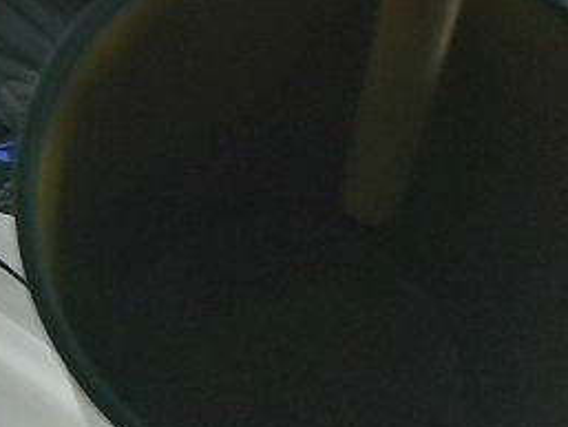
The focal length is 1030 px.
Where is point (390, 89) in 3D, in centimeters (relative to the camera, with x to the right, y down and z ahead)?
(1.3, -1.6, 13.1)

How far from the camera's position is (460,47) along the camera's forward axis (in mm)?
137

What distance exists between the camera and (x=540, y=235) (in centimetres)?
13.9

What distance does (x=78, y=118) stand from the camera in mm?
117

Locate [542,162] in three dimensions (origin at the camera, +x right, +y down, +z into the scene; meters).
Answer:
(0.033, -0.007, 0.135)

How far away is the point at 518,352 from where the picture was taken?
0.482 ft

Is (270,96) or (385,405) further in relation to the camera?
(385,405)

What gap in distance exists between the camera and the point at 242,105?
0.145 m

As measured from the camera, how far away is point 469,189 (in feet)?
0.488

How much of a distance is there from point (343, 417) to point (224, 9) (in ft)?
0.238

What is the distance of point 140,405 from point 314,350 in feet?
0.097

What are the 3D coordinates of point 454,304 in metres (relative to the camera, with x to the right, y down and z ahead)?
(0.026, 0.014, 0.165)

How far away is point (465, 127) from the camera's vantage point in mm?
144

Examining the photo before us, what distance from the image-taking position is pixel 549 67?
12.8cm

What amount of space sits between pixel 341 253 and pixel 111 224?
0.146 feet

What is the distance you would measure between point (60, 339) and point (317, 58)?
64 millimetres

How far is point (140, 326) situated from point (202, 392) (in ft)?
0.047

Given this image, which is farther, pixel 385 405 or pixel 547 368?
pixel 385 405

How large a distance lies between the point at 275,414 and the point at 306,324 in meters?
0.015

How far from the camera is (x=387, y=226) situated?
0.171 m
